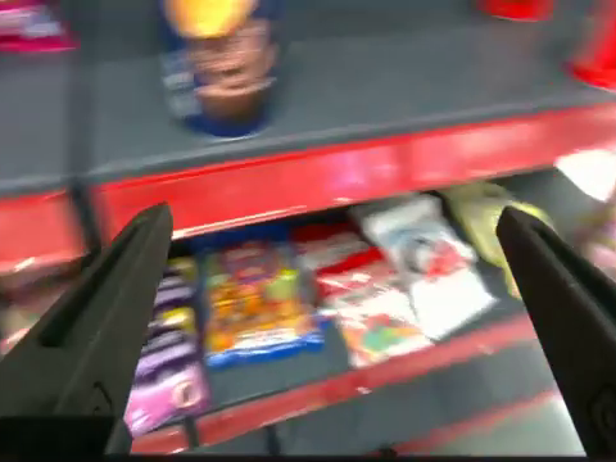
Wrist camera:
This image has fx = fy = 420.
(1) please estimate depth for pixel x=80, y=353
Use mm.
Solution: 76
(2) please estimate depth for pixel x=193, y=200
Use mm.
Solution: 249
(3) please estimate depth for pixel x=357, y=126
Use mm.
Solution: 273
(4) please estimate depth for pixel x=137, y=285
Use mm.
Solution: 101
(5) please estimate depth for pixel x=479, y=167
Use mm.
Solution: 306
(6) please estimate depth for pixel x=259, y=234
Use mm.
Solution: 704
